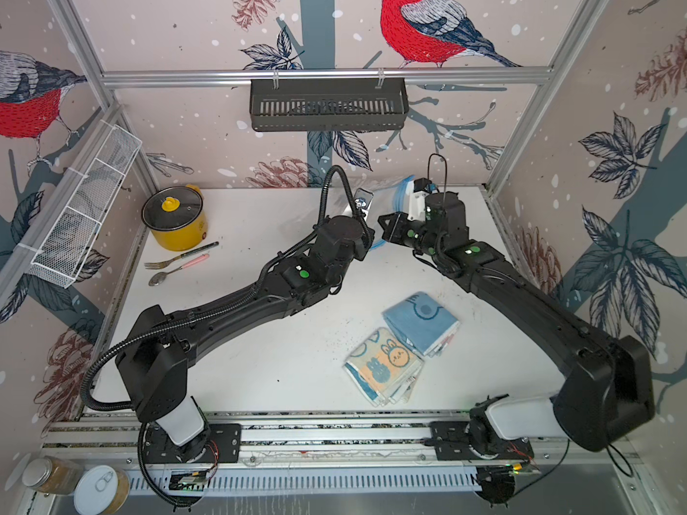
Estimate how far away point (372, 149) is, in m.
1.165
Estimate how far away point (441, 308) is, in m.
0.918
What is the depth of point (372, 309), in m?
0.940
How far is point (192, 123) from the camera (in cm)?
108.3
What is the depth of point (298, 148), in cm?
116.1
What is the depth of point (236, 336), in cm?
50.1
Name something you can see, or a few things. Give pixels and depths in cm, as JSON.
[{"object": "blue folded towel", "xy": [421, 321], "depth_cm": 90.4}, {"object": "green handled fork", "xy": [150, 266], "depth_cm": 102.9}, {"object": "yellow electric pot", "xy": [175, 216], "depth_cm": 109.0}, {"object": "pink handled spoon", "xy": [160, 276], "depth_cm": 101.5}, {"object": "black hanging wire basket", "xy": [274, 107], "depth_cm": 94.8}, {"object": "glass lid yellow knob", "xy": [174, 207], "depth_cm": 99.6}]
